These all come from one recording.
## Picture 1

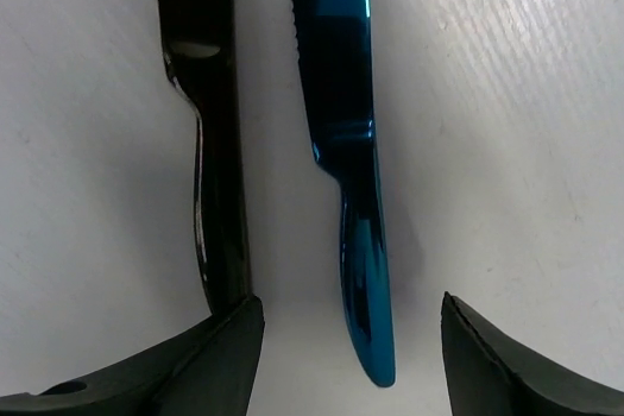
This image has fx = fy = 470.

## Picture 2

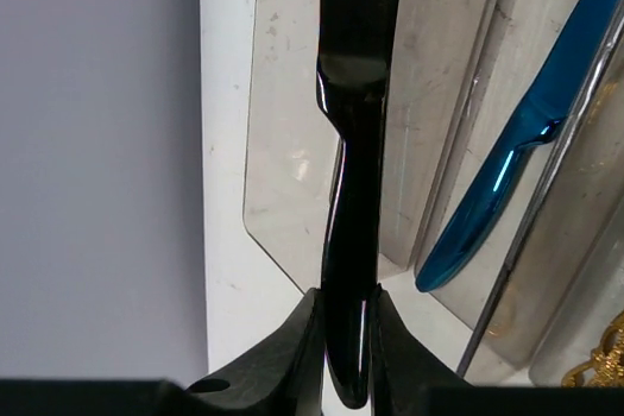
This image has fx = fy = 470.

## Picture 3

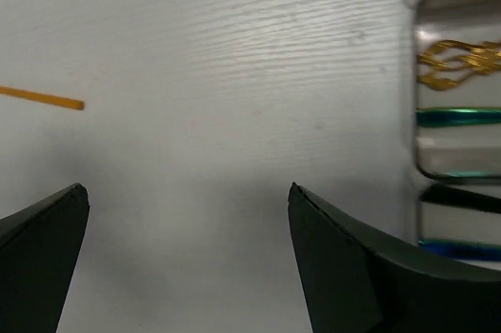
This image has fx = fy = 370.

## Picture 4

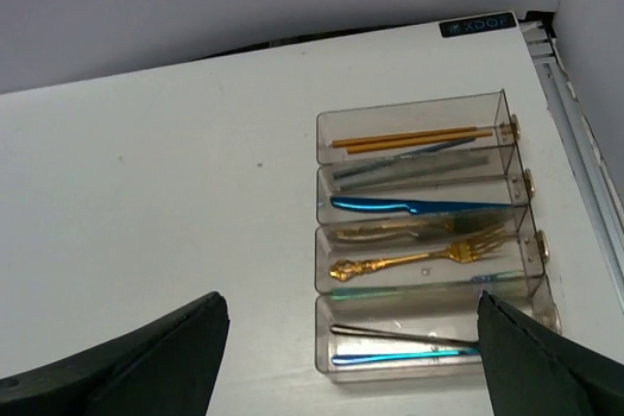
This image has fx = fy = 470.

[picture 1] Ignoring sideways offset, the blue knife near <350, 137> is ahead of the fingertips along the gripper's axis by 3.1 centimetres.
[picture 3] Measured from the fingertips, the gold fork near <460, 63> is 16.3 centimetres away.
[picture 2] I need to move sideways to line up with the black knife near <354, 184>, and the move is 0.2 centimetres to the right.
